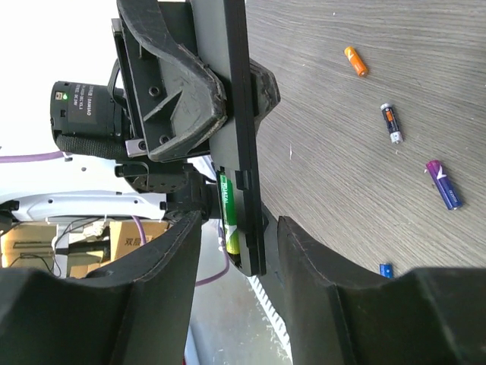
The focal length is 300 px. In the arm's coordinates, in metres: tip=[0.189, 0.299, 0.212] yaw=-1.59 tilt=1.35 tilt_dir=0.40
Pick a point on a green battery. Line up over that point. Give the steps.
Green battery: at (229, 213)
Going straight down, the gripper lands at: (238, 218)
Offset right in the picture ≈ 0.000 m
Offset up in the picture ≈ 0.002 m
Picture right, in the arm's axes = (cos(yaw), sin(yaw)) = (cos(-1.59), sin(-1.59)) = (-0.019, -1.000)
Picture up, in the arm's axes = (-sin(yaw), cos(yaw)) = (1.000, -0.019)
Move = offset right × picture right + offset up × picture up = 0.000 × (-0.019, -1.000) + 0.002 × (1.000, -0.019) = (0.002, 0.000) m
Goal = tip + move = (0.189, 0.299) + (0.002, 0.000) = (0.191, 0.299) m
Distance to move = √(0.002² + 0.000²) = 0.002 m
Already lined up (within 0.02 m)? 0.002 < 0.02, so yes
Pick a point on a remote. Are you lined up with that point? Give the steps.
Remote: at (241, 114)
Going straight down, the gripper lands at: (238, 218)
Offset right in the picture ≈ 0.036 m
Offset up in the picture ≈ 0.036 m
Picture right, in the arm's axes = (cos(yaw), sin(yaw)) = (cos(-1.59), sin(-1.59)) = (-0.019, -1.000)
Picture up, in the arm's axes = (-sin(yaw), cos(yaw)) = (1.000, -0.019)
Move = offset right × picture right + offset up × picture up = 0.036 × (-0.019, -1.000) + 0.036 × (1.000, -0.019) = (0.035, -0.037) m
Goal = tip + move = (0.189, 0.299) + (0.035, -0.037) = (0.224, 0.262) m
Distance to move = √(0.035² + (-0.037)²) = 0.051 m
Lined up (within 0.02 m)? 0.051 ≥ 0.02, so no
